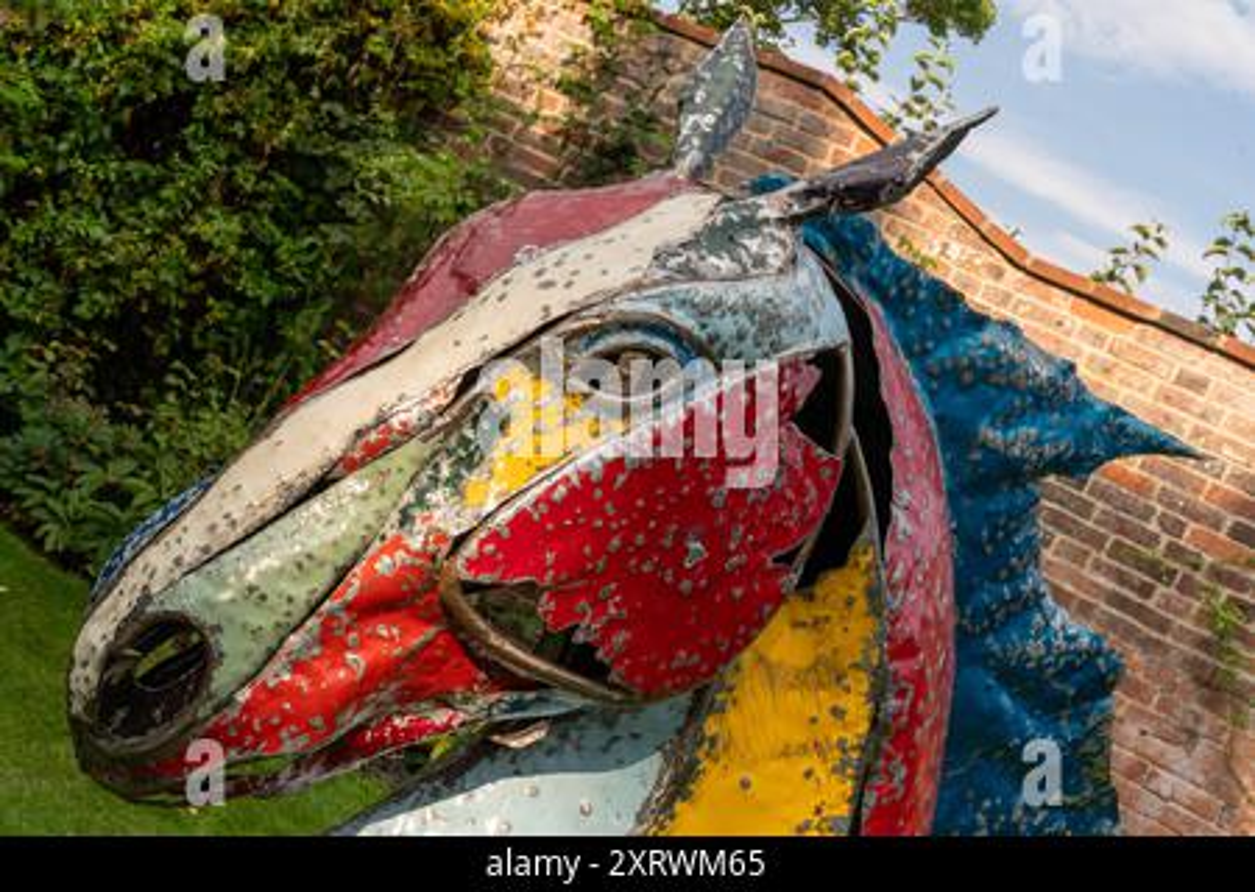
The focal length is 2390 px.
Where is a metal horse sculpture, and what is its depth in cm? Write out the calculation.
Pixel: (640, 547)
Opposite edges: (87, 623), (1175, 447)
Apparent size = sqrt((1175 - 87)**2 + (623 - 447)**2) = 1102 px
Actual size ~ 95.0 cm
Depth = focal length * actual size / apparent size = 2390 * 95.0 / 1102 = 206.0 cm
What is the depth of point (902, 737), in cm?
218.3
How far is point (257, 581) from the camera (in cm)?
193.0
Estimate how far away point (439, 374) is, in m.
1.994
